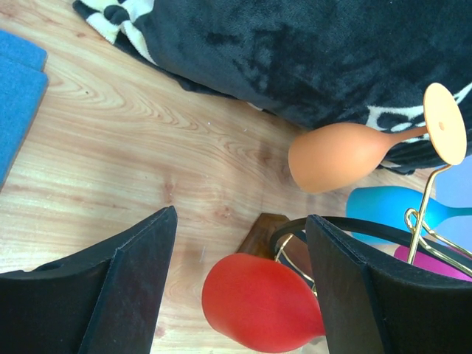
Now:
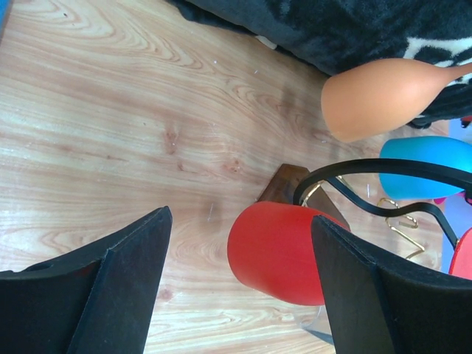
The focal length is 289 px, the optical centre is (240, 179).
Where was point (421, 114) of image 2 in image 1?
[398, 164]
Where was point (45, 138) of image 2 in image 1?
[62, 191]
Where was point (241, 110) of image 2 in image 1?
[231, 164]
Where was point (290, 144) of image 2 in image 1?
[277, 192]
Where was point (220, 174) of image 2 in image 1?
[211, 220]
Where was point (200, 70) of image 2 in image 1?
[195, 130]
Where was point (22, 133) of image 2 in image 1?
[45, 187]
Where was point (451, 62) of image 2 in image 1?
[410, 124]
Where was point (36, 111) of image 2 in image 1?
[57, 169]
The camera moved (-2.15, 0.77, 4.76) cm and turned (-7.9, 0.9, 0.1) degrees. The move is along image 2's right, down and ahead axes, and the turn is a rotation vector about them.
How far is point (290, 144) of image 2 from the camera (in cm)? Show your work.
Same point in image 1: (277, 192)
Lens distortion: small
Without the rotation = (277, 192) rotated by (7.9, -0.9, -0.1) degrees = (272, 152)
Parallax in x = 272 - 290 = -18 px
Pixels from centre = 272 - 240 = 32 px
Depth = (focal length · move right - pixels from centre · move ahead) / parallax = (289 · (-2.15) - 32 · 4.76) / (-18) = (-621.35 - 152.32) / (-18) = -773.67 / (-18) = 43.0 cm
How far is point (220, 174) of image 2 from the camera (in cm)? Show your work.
Same point in image 1: (211, 220)
Lens distortion: small
Without the rotation = (211, 220) rotated by (7.9, -0.9, -0.1) degrees = (207, 180)
Parallax in x = 207 - 220 = -13 px
Pixels from centre = 207 - 240 = -33 px
Depth = (focal length · move right - pixels from centre · move ahead) / parallax = (289 · (-2.15) - (-33) · 4.76) / (-13) = (-621.35 - (-157.08)) / (-13) = -464.27 / (-13) = 35.7 cm
